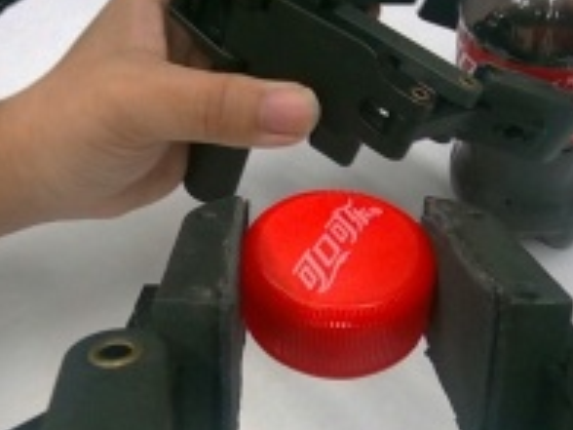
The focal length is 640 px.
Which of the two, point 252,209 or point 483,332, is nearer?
point 483,332

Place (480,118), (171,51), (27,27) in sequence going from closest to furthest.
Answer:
(480,118) → (171,51) → (27,27)

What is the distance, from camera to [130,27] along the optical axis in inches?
7.93

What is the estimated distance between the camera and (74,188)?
0.721 feet

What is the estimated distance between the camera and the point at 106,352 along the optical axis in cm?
7.1

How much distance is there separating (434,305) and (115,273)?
0.220 m

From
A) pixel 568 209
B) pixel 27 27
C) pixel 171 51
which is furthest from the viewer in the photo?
pixel 27 27

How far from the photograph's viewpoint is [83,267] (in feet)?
0.969

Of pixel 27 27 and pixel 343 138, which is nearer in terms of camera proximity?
pixel 343 138

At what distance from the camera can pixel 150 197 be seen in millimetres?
246

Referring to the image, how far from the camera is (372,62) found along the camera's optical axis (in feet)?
0.570

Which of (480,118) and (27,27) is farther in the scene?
(27,27)

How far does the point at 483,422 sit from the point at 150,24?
16.5 centimetres

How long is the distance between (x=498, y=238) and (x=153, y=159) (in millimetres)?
148

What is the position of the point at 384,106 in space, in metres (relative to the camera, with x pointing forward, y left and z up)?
(0.177, -0.027, 0.030)

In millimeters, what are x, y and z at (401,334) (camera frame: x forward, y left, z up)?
(89, -16, -17)

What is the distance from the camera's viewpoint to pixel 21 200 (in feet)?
0.742

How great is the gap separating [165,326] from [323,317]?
0.073ft

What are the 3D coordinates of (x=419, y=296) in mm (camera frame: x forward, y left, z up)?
(90, -19, -12)

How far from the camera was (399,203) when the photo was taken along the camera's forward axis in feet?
0.956

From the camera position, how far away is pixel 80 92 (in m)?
0.198

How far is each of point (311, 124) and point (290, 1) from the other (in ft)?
0.114

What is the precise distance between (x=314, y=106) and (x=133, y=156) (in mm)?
65
